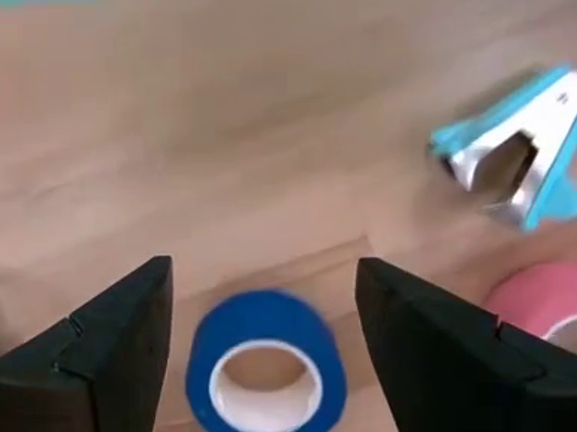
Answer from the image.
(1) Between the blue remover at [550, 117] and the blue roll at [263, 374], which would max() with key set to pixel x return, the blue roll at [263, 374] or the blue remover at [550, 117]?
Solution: The blue remover.
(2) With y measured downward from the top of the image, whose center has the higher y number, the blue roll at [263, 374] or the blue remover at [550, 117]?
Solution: The blue roll.
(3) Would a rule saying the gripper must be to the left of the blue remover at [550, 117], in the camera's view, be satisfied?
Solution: Yes.
